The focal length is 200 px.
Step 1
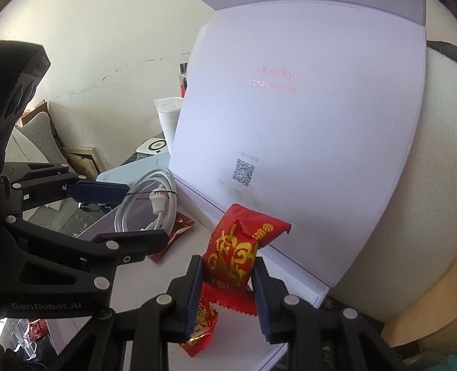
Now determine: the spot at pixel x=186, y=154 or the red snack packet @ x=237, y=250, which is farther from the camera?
the spot at pixel x=186, y=154

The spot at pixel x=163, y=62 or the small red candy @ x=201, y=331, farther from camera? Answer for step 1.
the spot at pixel x=163, y=62

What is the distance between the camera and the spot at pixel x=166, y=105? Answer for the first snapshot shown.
257mm

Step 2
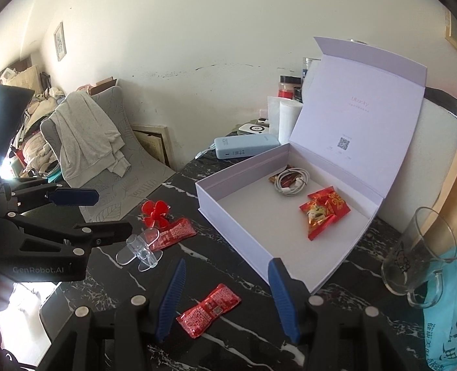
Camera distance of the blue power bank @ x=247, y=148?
452mm

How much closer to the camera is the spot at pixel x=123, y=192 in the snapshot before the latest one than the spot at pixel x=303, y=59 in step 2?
275mm

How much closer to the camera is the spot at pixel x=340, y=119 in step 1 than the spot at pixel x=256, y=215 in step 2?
205mm

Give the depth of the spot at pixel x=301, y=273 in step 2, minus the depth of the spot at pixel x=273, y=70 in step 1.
92mm

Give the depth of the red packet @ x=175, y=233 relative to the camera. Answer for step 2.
290mm

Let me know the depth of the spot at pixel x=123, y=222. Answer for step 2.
142mm

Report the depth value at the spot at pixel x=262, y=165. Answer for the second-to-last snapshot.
156mm

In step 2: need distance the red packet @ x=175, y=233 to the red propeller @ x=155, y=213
47mm

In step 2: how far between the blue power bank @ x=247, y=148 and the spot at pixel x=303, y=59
300mm

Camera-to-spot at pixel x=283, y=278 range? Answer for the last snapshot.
90mm

